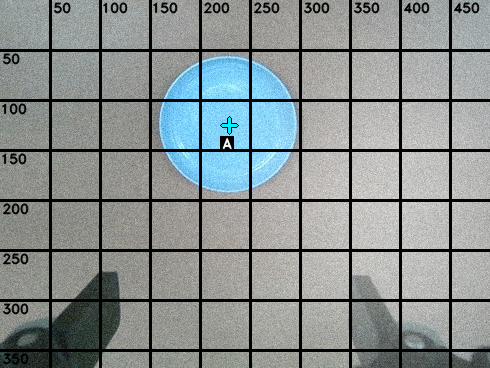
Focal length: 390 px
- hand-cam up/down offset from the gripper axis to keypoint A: 1.2 inches up.
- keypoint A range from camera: 23.1 inches.
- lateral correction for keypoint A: 1.4 inches to the left.
